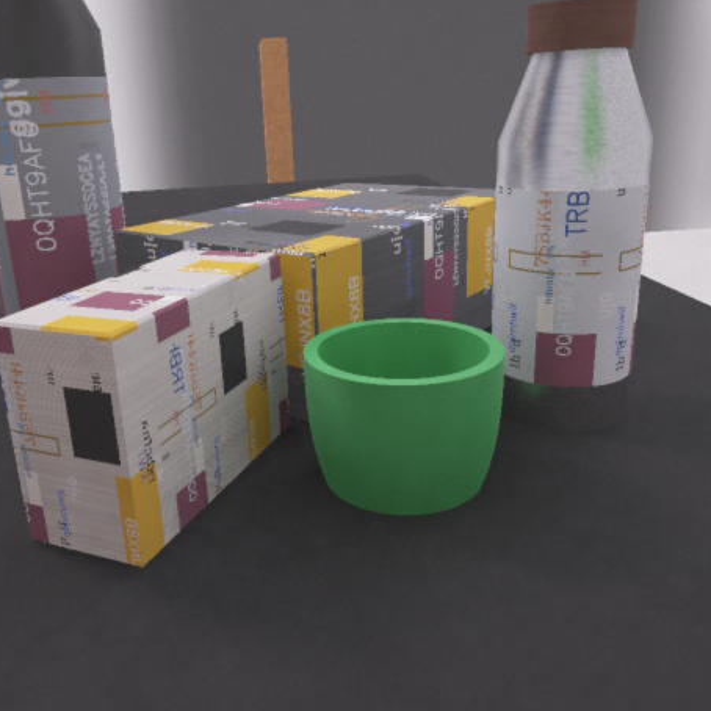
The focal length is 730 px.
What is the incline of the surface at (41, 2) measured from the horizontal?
65 degrees
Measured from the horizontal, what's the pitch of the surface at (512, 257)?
90 degrees
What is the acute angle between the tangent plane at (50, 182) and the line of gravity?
0 degrees
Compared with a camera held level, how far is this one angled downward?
20 degrees
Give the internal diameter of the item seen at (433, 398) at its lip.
2 in
